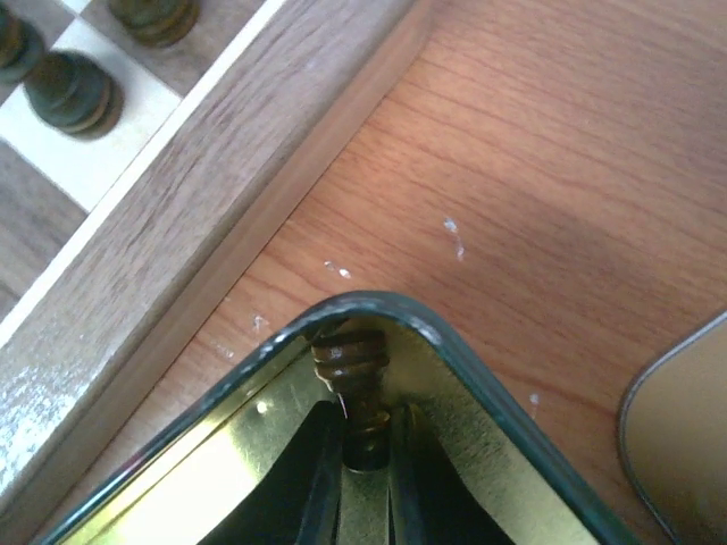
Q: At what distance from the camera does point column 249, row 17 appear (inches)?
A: approx. 3.5in
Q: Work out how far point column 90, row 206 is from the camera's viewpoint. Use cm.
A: approx. 8.7cm
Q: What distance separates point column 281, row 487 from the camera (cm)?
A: approx. 5.8cm
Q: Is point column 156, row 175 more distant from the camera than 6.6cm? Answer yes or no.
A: yes
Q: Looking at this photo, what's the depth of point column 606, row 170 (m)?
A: approx. 0.105m
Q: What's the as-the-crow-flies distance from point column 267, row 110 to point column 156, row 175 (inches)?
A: approx. 1.0in
